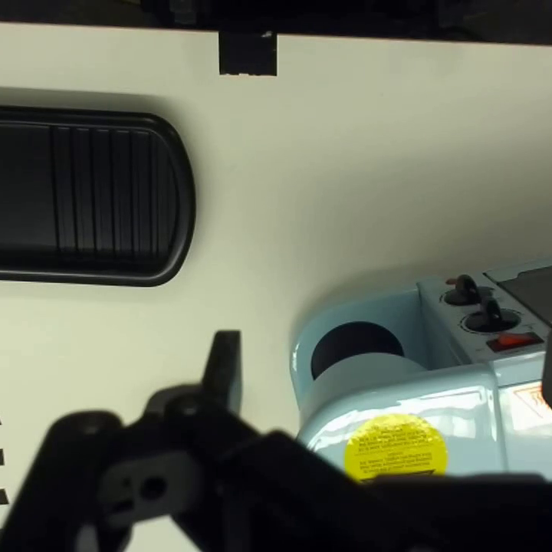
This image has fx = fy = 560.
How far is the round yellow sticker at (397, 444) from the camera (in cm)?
34.7
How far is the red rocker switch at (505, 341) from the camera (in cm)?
34.3
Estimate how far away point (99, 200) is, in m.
0.52
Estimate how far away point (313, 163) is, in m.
0.51
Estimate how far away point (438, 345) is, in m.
0.44
